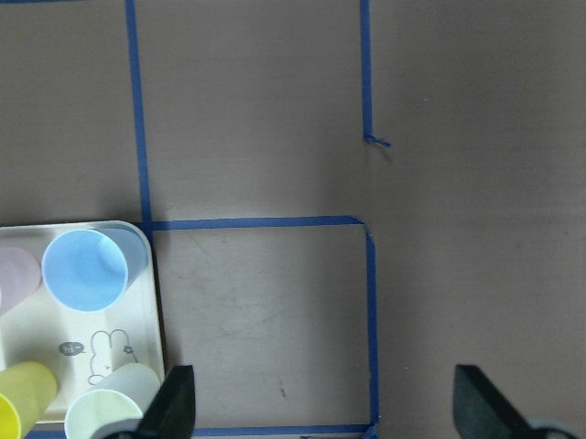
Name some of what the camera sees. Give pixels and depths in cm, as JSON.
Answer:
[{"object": "blue cup", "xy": [88, 269], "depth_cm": 43.8}]

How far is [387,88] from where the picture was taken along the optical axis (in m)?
0.438

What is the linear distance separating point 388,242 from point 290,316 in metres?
0.134

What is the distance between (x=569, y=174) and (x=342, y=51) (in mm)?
273

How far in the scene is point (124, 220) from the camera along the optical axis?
1.487 ft

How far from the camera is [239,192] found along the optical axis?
449mm

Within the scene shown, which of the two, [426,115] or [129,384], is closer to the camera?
[129,384]

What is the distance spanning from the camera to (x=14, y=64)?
435 mm

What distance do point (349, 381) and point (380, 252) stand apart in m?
0.149

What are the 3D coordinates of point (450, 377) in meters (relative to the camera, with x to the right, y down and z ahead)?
(0.172, 0.177, 0.471)

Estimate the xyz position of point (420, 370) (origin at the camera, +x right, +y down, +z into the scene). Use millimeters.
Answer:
(138, 169, 470)

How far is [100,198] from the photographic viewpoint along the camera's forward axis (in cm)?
45.1

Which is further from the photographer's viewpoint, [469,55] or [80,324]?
[80,324]

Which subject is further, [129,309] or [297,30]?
[129,309]

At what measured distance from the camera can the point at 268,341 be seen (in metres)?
0.466

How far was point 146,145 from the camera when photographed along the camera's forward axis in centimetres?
44.5

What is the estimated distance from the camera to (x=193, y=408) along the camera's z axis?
0.144m

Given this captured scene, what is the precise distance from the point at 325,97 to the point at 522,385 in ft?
1.266
